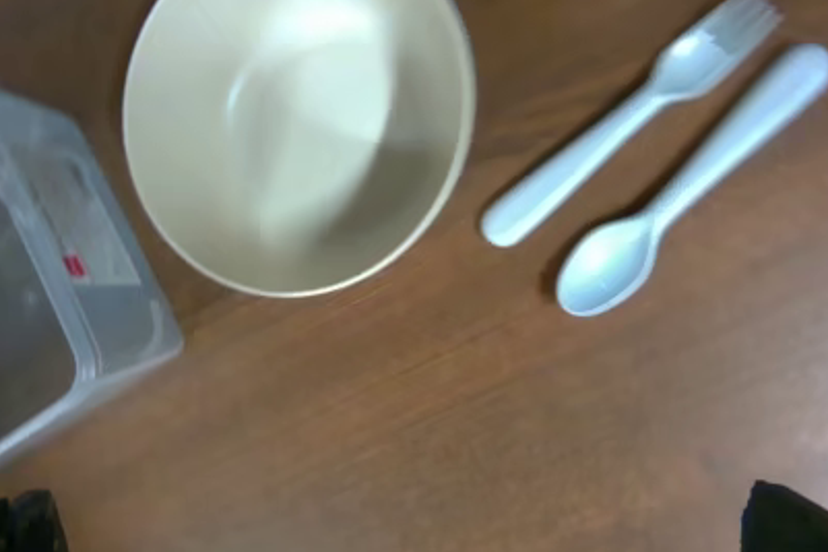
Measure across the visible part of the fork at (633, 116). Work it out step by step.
Real span ≈ 16.6 cm
Endpoints: (492, 241), (767, 0)
Apparent span = √((767 − 492)² + (241 − 0)²) = 366 px
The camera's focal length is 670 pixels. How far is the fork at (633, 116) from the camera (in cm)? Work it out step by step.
Depth = focal length × real span / apparent span = 670 × 16.6 / 366 = 30.4 cm
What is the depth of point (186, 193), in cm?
34.3
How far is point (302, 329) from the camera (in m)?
0.374
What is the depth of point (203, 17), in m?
0.330
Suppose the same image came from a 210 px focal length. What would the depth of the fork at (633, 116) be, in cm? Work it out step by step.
Depth = focal length × real span / apparent span = 210 × 16.6 / 366 = 9.5 cm
